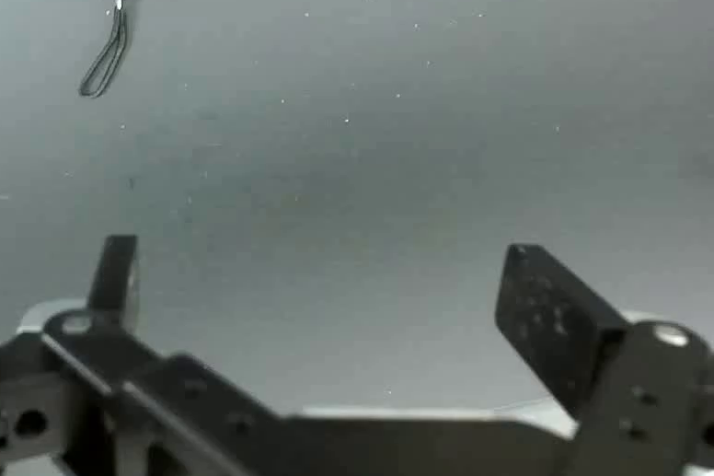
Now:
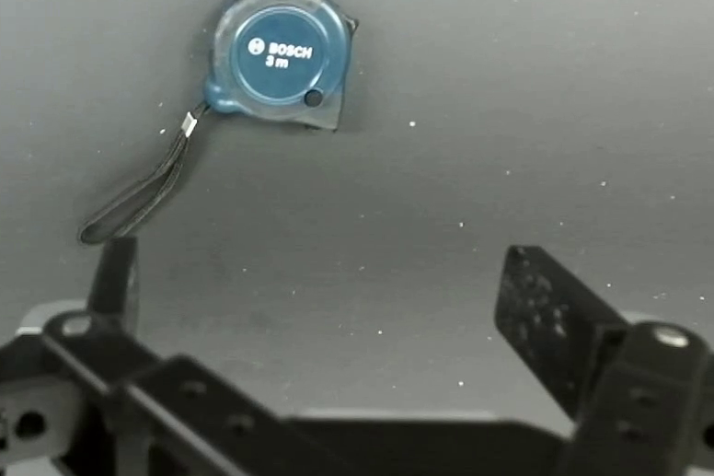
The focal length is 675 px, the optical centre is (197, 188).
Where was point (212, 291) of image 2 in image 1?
[169, 105]
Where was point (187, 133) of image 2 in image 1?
[118, 7]
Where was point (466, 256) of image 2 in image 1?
[316, 35]
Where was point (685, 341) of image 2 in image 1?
on the gripper
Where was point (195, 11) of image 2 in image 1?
out of view
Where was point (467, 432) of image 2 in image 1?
on the gripper
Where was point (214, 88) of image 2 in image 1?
out of view
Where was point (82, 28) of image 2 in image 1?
out of view
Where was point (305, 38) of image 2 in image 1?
out of view
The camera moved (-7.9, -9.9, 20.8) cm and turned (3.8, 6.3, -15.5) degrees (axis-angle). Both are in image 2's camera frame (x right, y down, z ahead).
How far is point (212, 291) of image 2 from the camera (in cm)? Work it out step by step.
Match in image 1: (169, 105)
Lens distortion: small
Without the rotation = (169, 105) rotated by (-3.8, -6.3, 15.5) degrees = (113, 135)
Disparity in y = 135 - 291 = -156 px
Pixels from centre = 135 - 188 = -53 px
Depth = (focal length * move down - pixels from centre * move ahead) / disparity = (675 * (-9.9) - (-53) * 20.8) / (-156) = (-6682.5 - (-1102.4)) / (-156) = -5580.1 / (-156) = 35.8 cm
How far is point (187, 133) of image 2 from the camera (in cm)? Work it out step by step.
Match in image 1: (118, 7)
Lens distortion: small
Without the rotation = (118, 7) rotated by (-3.8, -6.3, 15.5) degrees = (90, 27)
Disparity in y = 27 - 133 = -106 px
Pixels from centre = 27 - 188 = -161 px
Depth = (focal length * move down - pixels from centre * move ahead) / disparity = (675 * (-9.9) - (-161) * 20.8) / (-106) = (-6682.5 - (-3348.8)) / (-106) = -3333.7 / (-106) = 31.4 cm
